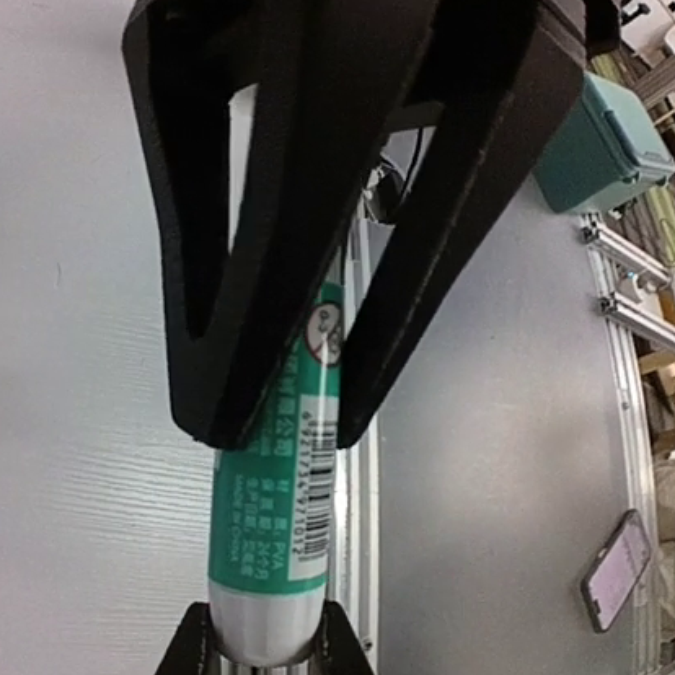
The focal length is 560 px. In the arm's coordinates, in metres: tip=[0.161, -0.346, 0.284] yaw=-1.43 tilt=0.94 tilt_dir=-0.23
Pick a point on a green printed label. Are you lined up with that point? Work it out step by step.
Green printed label: pixel (273, 488)
Spot straight below the gripper: (265, 627)
Gap right in the image ≈ -0.010 m
Gap up in the image ≈ 0.023 m
Image right, in the arm's axes = (cos(yaw), sin(yaw)) = (cos(-1.43), sin(-1.43)) = (0.140, -0.990)
Image up, in the arm's axes = (-sin(yaw), cos(yaw)) = (0.990, 0.140)
Move = gap right × image right + gap up × image up = -0.010 × (0.140, -0.990) + 0.023 × (0.990, 0.140) = (0.021, 0.013) m
Target = tip + move = (0.161, -0.346) + (0.021, 0.013) = (0.182, -0.333) m
Distance to move = √(0.021² + 0.013²) = 0.025 m
Lined up (within 0.02 m)? 0.025 ≥ 0.02, so no
